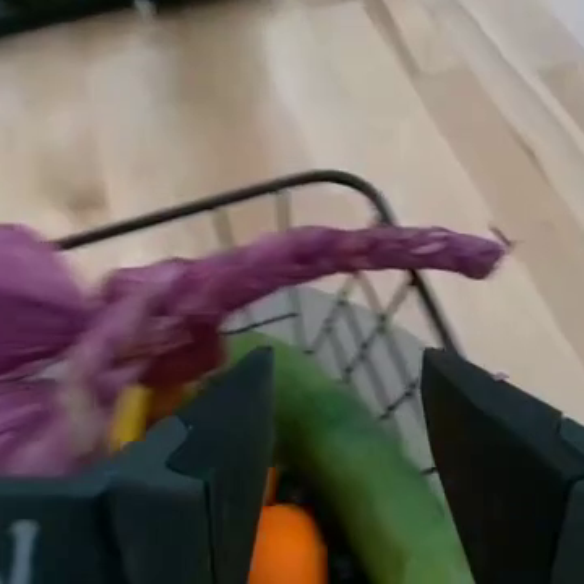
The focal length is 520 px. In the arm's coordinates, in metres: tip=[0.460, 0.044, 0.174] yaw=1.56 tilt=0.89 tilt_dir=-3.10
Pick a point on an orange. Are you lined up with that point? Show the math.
Orange: at (289, 544)
Spot straight below the gripper: (348, 471)
Offset right in the image ~ -0.020 m
Offset up in the image ~ -0.025 m
Image right, in the arm's axes = (cos(yaw), sin(yaw)) = (cos(1.56), sin(1.56)) = (0.011, 1.000)
Image up, in the arm's axes = (-sin(yaw), cos(yaw)) = (-1.000, 0.011)
Move = offset right * image right + offset up * image up = -0.020 * (0.011, 1.000) + (-0.025) * (-1.000, 0.011) = (0.025, -0.020) m
Goal = tip + move = (0.460, 0.044) + (0.025, -0.020) = (0.485, 0.024) m
Distance to move = sqrt(0.025**2 + (-0.020)**2) = 0.032 m
Lined up (within 0.02 m)? 0.032 >= 0.02, so no
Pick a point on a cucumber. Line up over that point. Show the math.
Cucumber: at (352, 463)
Spot straight below the gripper: (348, 471)
Offset right in the image ~ 0.002 m
Offset up in the image ~ 0.004 m
Image right, in the arm's axes = (cos(yaw), sin(yaw)) = (cos(1.56), sin(1.56)) = (0.011, 1.000)
Image up, in the arm's axes = (-sin(yaw), cos(yaw)) = (-1.000, 0.011)
Move = offset right * image right + offset up * image up = 0.002 * (0.011, 1.000) + 0.004 * (-1.000, 0.011) = (-0.004, 0.002) m
Goal = tip + move = (0.460, 0.044) + (-0.004, 0.002) = (0.456, 0.046) m
Distance to move = sqrt((-0.004)**2 + 0.002**2) = 0.004 m
Lined up to begin with (within 0.02 m)? 0.004 < 0.02, so yes
